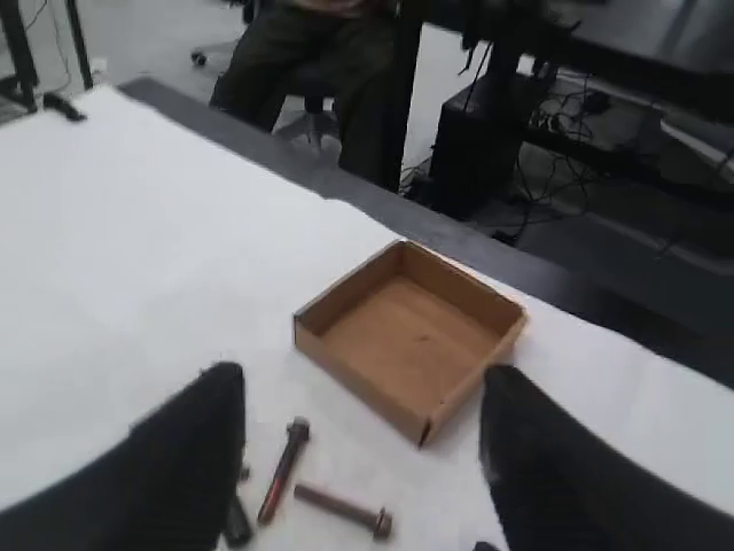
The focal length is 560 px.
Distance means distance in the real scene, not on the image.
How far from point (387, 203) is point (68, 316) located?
36.3 centimetres

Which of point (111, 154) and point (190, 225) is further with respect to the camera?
point (111, 154)

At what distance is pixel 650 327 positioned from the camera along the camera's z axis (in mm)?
576

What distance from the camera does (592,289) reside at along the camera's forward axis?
1.999 ft

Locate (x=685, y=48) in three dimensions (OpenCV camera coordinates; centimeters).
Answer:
(66.0, -42.1, 118.6)

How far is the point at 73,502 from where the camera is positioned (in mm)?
68

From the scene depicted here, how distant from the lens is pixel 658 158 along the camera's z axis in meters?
2.02

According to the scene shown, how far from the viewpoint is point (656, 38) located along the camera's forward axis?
3.996 ft

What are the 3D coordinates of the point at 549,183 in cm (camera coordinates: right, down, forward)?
(64.4, -24.0, 201.3)

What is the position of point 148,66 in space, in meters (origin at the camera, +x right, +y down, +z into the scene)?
(-0.947, -0.790, 2.431)

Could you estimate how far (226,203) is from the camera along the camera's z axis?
2.168 ft

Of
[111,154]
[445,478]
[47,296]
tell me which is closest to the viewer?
[445,478]

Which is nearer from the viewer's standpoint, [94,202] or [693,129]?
[94,202]

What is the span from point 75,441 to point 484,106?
1482 mm

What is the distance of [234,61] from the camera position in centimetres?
161.1

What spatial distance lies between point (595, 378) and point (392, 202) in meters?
0.31

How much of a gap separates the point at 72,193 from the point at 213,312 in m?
0.26

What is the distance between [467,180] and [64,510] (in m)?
1.74

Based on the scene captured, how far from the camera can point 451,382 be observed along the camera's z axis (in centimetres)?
49.8

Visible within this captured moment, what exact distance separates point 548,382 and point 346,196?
0.32m

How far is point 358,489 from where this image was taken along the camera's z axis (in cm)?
42.5

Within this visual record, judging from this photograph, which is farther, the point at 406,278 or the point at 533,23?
the point at 533,23

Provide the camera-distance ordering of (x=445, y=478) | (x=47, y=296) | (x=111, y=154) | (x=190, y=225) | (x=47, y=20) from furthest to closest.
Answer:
(x=47, y=20), (x=111, y=154), (x=190, y=225), (x=47, y=296), (x=445, y=478)
